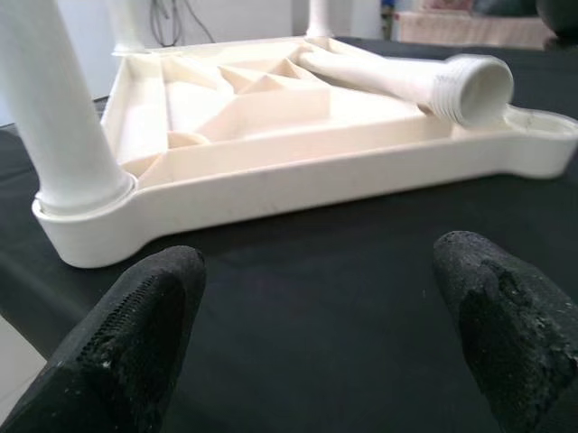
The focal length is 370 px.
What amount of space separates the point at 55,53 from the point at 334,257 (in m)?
0.167

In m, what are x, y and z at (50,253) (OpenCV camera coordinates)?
(-0.143, 0.025, 0.220)

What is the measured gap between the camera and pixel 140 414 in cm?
6.6

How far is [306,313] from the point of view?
0.177 metres

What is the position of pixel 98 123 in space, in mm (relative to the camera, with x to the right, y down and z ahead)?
(-101, -47, 196)

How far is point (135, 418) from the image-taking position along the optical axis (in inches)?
2.55

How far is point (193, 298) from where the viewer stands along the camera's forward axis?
0.305ft

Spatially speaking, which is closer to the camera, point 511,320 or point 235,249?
point 511,320

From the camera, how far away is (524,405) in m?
0.064

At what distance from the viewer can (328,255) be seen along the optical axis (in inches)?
8.16

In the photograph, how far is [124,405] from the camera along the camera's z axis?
0.061m

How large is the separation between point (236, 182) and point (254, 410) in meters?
0.118

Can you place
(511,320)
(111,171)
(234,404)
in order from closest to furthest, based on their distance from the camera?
(511,320) → (234,404) → (111,171)

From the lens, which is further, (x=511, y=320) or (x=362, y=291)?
(x=362, y=291)

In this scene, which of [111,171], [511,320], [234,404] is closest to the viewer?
[511,320]

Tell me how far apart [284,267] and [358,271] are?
4.0 centimetres

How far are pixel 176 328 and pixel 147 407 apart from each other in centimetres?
1.7

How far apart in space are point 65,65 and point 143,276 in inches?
5.56

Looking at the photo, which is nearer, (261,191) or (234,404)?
(234,404)

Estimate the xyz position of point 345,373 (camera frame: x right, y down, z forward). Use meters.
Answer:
(0.024, 0.067, 0.150)

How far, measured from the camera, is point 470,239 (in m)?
0.092

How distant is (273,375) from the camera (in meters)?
0.152

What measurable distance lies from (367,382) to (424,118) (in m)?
0.196
